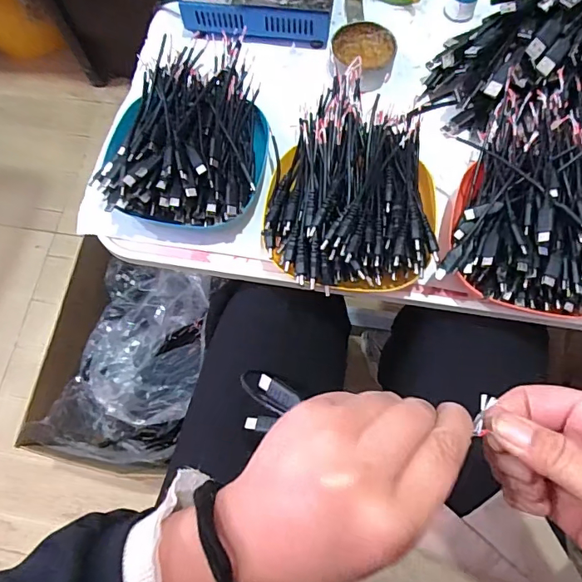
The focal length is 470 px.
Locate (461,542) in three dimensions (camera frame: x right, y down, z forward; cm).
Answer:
(13.5, 20.0, 37.3)

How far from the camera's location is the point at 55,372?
71.3cm

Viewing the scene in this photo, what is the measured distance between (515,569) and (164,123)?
447 millimetres

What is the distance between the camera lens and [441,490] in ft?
0.625

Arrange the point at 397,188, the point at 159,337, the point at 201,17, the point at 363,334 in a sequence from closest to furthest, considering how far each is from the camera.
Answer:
1. the point at 397,188
2. the point at 201,17
3. the point at 159,337
4. the point at 363,334

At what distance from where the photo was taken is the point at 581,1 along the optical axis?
373mm

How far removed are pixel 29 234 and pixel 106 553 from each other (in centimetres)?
93.4

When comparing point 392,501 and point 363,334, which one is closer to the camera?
point 392,501

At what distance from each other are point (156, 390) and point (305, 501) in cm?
41.3

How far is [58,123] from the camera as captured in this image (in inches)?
42.15

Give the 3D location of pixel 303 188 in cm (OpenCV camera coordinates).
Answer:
(1.0, -8.1, 36.9)

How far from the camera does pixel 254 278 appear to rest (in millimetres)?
409

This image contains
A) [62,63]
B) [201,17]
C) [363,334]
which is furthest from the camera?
[62,63]

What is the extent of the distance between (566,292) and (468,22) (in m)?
0.321

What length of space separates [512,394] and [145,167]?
302 mm

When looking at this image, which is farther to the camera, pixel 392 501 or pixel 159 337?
pixel 159 337

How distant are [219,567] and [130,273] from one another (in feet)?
2.146

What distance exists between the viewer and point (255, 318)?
1.398 feet

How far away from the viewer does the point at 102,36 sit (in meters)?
1.038

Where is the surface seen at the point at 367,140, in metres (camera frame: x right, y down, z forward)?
(0.062, -0.124, 0.382)

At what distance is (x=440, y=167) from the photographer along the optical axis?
439 millimetres

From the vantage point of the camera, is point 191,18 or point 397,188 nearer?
point 397,188

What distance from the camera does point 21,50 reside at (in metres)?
1.199
